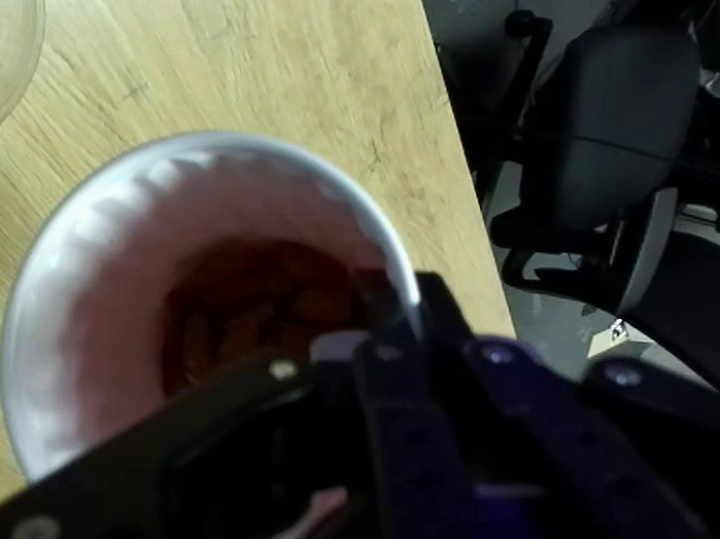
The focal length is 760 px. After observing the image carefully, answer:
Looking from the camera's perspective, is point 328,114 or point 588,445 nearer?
point 588,445

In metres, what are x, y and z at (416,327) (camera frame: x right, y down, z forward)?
(0.011, 0.011, 0.153)

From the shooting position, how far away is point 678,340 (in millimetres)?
1421

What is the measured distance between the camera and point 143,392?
19.3cm

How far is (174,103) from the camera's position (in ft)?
1.333

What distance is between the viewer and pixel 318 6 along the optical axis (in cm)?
44.9

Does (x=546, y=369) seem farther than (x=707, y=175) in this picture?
No

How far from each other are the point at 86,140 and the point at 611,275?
126.6cm

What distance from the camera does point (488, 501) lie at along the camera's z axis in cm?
9.9

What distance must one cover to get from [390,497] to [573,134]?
149.8 centimetres

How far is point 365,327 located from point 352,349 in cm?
1.2

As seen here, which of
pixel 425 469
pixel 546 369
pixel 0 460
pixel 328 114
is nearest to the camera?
pixel 425 469

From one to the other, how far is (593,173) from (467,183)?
3.460 feet

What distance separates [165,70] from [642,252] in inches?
45.88

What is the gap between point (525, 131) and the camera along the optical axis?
165.6cm

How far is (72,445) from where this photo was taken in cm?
16.3

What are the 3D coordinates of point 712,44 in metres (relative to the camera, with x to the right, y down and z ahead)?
(1.074, -0.700, 2.518)

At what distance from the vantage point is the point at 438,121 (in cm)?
56.1

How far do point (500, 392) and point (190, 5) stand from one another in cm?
33.1

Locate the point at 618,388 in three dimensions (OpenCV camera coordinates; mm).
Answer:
(39, 18, 125)

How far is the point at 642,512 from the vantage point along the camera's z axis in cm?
8.9

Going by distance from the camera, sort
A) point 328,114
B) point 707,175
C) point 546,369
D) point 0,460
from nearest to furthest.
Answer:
1. point 546,369
2. point 0,460
3. point 328,114
4. point 707,175

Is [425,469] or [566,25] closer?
[425,469]
